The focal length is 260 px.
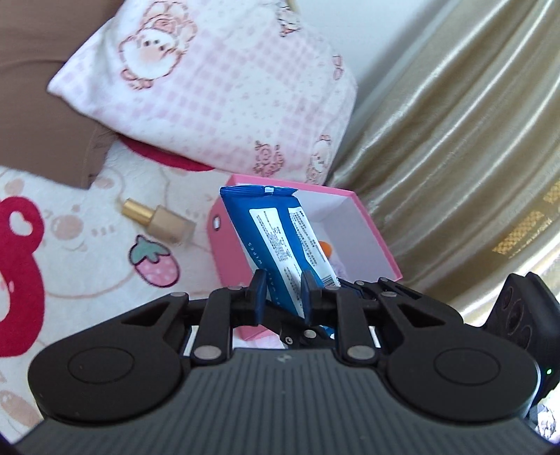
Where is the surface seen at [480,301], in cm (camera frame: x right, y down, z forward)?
(45.5, 19.6, 45.0)

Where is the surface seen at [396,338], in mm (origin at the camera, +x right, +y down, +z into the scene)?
(35, 38, 69)

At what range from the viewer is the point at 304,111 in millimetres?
555

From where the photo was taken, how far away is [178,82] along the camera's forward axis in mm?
334

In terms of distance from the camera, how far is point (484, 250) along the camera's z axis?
1.762 feet

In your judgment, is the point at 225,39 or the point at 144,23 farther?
the point at 225,39

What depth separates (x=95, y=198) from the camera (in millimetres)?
305

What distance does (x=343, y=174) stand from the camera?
84.0 cm

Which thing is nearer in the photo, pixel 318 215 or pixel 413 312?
pixel 413 312

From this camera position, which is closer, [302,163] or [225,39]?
[225,39]

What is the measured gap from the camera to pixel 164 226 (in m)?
0.336

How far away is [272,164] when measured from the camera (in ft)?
1.777

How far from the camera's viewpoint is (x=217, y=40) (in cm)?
35.0

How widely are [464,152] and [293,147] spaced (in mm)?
529

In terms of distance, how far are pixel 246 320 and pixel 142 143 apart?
428 mm

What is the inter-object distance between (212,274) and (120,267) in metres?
0.134

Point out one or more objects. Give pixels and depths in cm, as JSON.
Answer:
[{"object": "box", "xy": [224, 242], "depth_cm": 35.4}, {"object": "bottle", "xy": [159, 221], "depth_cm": 33.3}, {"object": "wipes pack", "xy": [280, 238], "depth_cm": 16.9}, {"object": "bedspread", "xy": [88, 252], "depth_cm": 26.1}, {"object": "bed", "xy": [88, 273], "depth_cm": 24.6}]

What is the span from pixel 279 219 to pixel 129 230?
0.828ft
